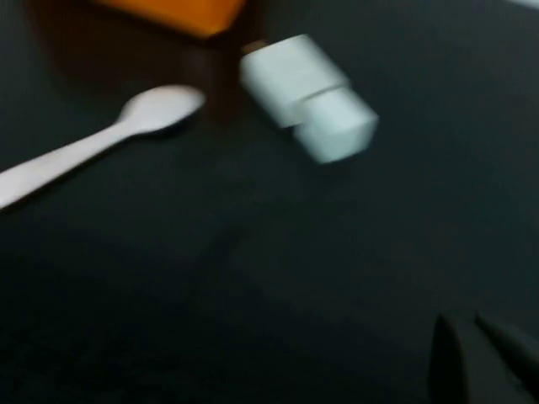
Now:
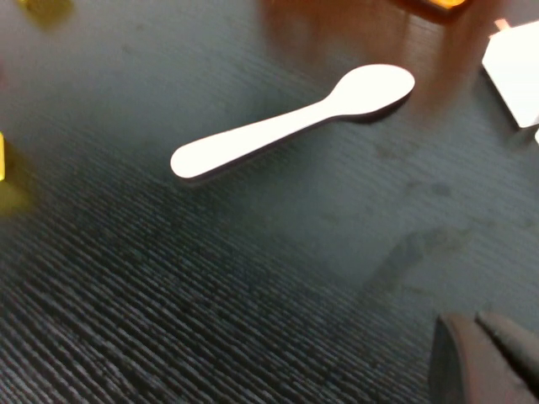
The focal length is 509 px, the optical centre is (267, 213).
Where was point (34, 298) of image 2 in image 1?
out of view
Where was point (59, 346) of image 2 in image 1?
out of view
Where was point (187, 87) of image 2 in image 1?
out of view
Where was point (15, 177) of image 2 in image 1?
out of view
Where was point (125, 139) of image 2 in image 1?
out of view
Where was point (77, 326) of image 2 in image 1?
out of view
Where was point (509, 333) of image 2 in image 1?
on the gripper
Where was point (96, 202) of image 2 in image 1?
out of view
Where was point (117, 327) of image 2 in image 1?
out of view
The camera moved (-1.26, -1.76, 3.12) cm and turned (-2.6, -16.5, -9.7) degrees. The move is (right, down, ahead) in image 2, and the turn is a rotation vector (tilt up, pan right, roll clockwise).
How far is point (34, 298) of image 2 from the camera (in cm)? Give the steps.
In image 1: out of view, so can't triangulate
Estimated depth ≈ 28.1 cm
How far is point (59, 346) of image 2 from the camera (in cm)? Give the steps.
In image 1: out of view, so can't triangulate
Estimated depth ≈ 26.8 cm
